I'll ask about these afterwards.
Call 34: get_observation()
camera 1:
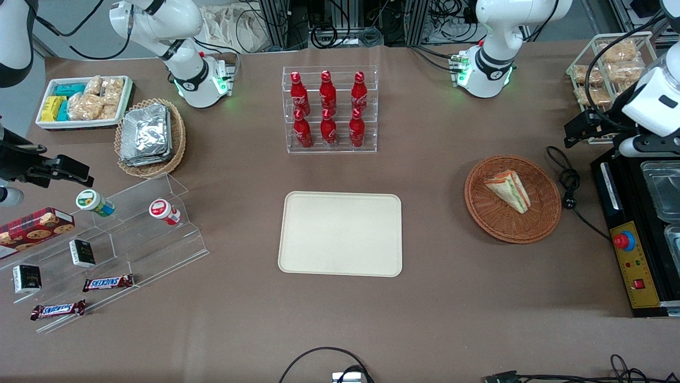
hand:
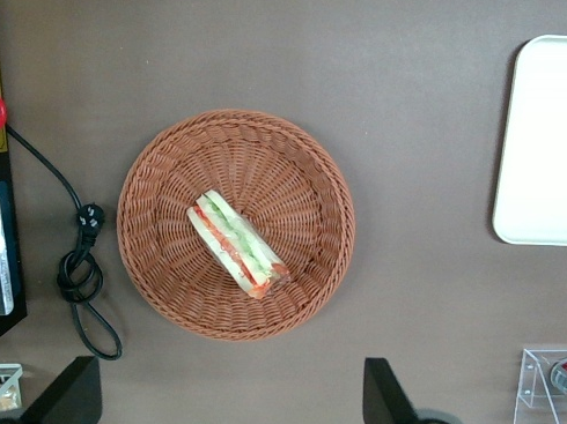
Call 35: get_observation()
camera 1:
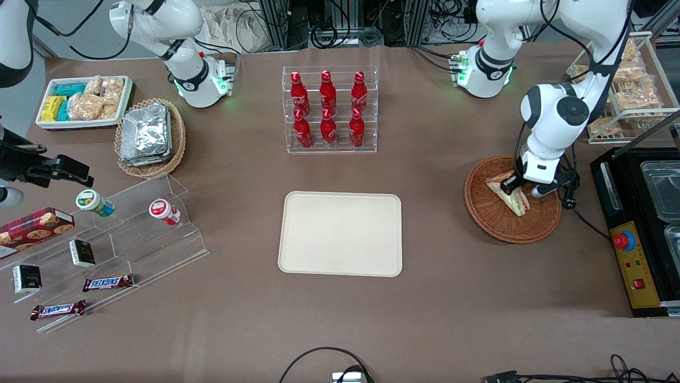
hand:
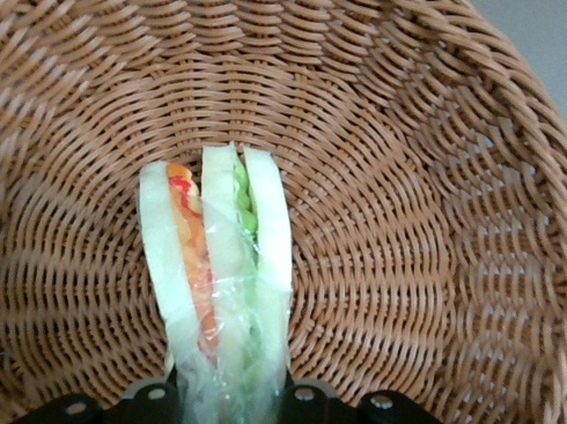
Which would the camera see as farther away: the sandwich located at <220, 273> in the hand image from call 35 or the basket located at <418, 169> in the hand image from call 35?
the basket
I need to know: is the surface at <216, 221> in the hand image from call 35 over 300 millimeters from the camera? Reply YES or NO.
NO
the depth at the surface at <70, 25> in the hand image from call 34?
approximately 553 millimeters
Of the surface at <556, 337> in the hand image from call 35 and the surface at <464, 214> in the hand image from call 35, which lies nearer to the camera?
the surface at <556, 337> in the hand image from call 35
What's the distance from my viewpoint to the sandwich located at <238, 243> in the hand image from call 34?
approximately 517 millimeters
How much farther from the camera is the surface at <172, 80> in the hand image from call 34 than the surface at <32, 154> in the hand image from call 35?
363 millimeters
